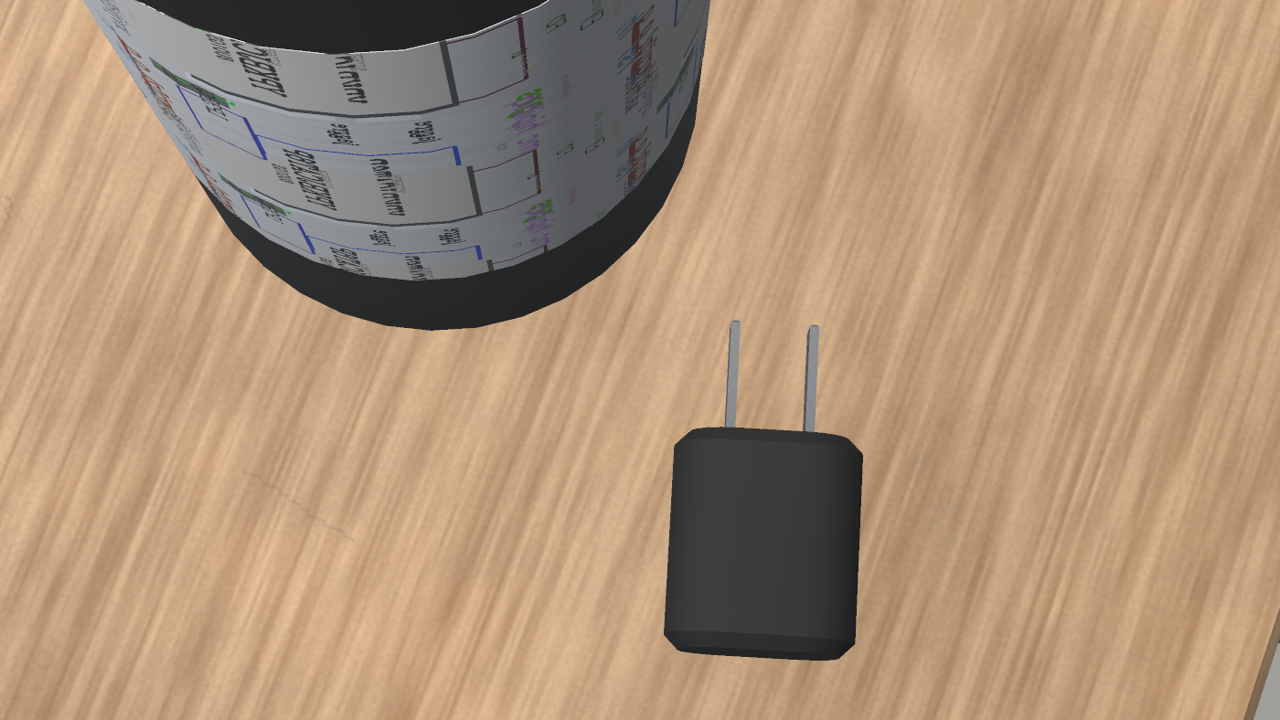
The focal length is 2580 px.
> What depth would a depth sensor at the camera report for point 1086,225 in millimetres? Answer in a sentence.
The distance from the camera to point 1086,225 is 434 millimeters.
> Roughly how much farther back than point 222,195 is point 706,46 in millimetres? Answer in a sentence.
With point 222,195 set to zero depth, point 706,46 sits at 59 millimeters.
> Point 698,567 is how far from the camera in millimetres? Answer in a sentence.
The z-distance from the camera to point 698,567 is 402 millimeters.
